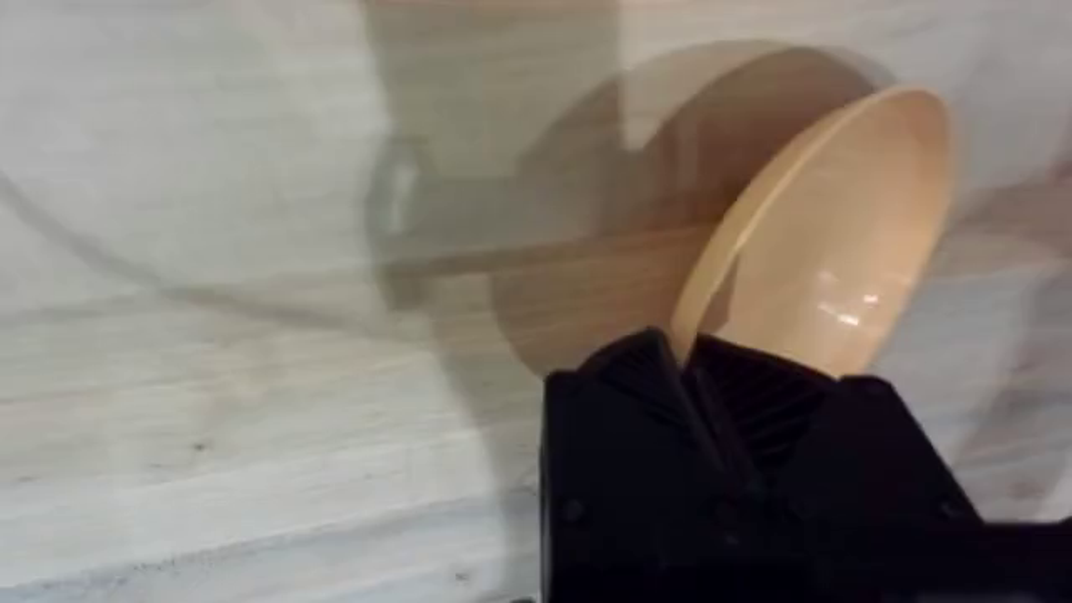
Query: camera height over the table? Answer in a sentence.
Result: It's 219 mm up.
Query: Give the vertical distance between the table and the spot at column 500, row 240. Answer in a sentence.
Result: Its height is 0 mm.
